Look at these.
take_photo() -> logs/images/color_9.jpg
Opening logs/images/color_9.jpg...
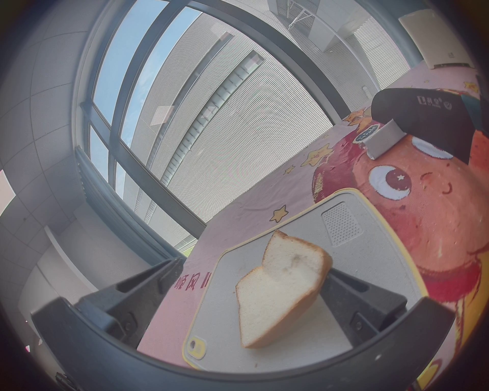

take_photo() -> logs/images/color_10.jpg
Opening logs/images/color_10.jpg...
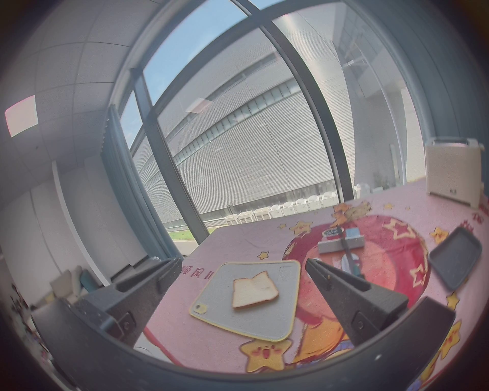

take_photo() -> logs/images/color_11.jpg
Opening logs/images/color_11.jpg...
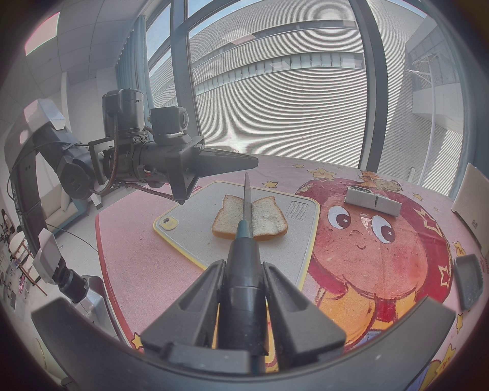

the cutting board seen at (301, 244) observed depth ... 0.155 m.
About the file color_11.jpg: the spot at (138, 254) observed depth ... 0.160 m.
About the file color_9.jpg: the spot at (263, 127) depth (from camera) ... 0.650 m.
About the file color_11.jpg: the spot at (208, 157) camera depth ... 0.149 m.
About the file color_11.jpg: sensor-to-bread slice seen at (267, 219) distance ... 0.183 m.
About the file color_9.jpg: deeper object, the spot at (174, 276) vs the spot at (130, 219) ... The spot at (130, 219).
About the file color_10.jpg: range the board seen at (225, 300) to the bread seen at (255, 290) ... 0.084 m.
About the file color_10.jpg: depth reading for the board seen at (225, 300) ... 0.270 m.
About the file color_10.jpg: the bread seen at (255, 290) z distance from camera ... 0.258 m.
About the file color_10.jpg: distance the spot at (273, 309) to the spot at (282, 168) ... 0.861 m.
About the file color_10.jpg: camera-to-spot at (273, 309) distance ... 0.209 m.
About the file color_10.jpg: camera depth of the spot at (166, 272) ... 0.073 m.
